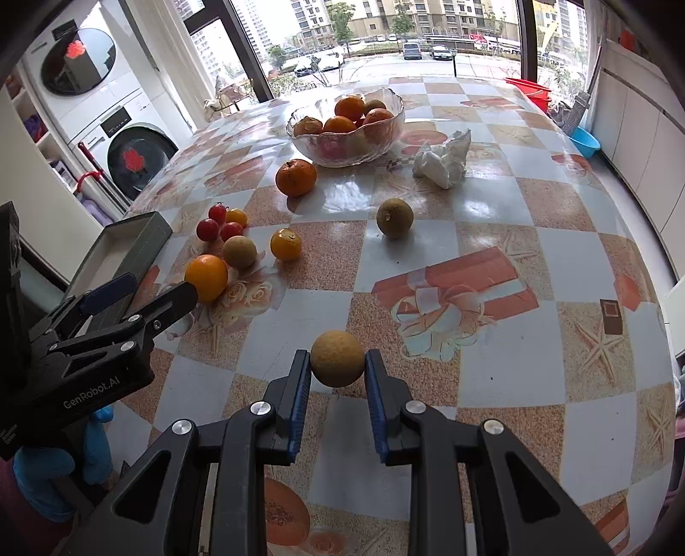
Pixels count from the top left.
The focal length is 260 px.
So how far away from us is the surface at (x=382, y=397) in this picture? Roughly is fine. 83 mm.
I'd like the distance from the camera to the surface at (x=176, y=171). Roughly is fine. 412 mm.
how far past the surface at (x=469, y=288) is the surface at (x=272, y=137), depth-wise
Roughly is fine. 196 mm.
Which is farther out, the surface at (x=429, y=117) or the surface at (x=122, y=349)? The surface at (x=429, y=117).
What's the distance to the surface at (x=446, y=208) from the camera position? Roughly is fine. 179 mm.
